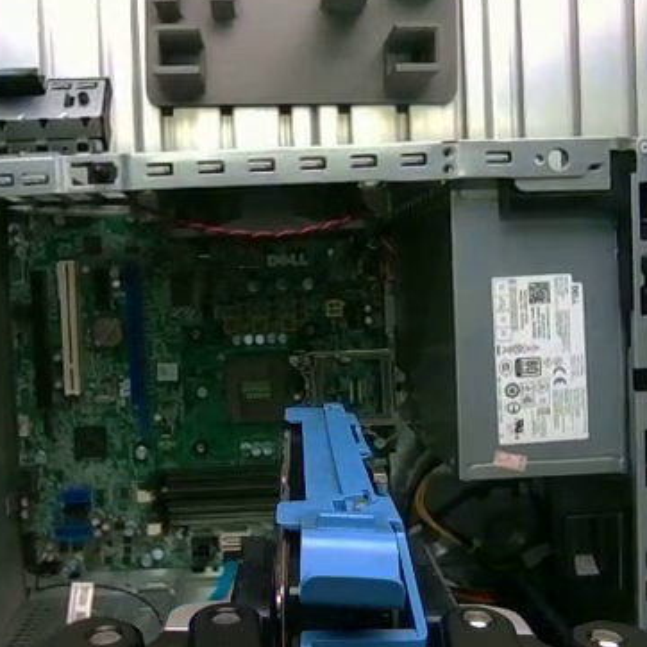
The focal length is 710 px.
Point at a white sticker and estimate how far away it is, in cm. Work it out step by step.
Pixel: (537, 344)
Edge pixels: (536, 276), (544, 442)
Size in pixels = √((544 - 536)² + (442 - 276)²) = 166 px
Real size ≈ 7.7 cm
Distance from the camera = focal length · real size / size in pixels = 710 · 7.7 / 166 = 32.9 cm
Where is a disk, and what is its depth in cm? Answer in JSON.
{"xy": [340, 515], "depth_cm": 13.5}
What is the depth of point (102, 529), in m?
0.457
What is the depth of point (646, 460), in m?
0.319
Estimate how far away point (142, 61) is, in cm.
46.9
